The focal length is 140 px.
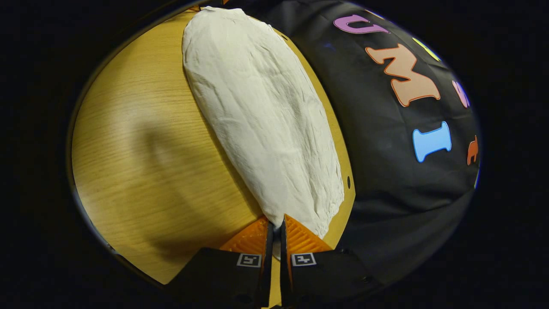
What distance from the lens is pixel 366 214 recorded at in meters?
0.581

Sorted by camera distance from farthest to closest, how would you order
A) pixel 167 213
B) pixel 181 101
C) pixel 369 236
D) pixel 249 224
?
1. pixel 369 236
2. pixel 249 224
3. pixel 181 101
4. pixel 167 213

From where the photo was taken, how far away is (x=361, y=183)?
595 mm

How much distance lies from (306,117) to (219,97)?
0.142m

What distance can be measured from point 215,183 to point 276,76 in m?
0.202

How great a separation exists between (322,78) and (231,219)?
80.4 cm

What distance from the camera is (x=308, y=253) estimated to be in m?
0.064

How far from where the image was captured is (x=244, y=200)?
4.77 inches

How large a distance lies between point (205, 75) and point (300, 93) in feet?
0.513

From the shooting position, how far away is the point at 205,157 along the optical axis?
103 mm

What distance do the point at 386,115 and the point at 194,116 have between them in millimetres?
688

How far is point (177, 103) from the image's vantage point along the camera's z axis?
8.9 centimetres

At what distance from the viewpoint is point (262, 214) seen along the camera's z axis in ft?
0.434

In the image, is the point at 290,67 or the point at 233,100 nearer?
the point at 233,100

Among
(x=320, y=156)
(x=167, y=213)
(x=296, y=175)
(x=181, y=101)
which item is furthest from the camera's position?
(x=320, y=156)

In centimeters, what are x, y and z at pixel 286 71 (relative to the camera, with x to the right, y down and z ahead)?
(2.0, -16.3, 19.9)

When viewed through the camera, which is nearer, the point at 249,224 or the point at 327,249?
the point at 327,249

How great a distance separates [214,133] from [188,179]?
0.051m

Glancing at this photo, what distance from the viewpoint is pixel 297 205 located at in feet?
0.575

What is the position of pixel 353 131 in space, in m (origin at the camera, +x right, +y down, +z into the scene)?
(0.378, -0.126, 0.578)

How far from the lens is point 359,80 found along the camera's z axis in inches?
19.26

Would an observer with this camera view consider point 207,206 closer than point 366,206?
Yes

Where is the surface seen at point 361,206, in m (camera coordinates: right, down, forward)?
(0.486, 0.323, 0.607)
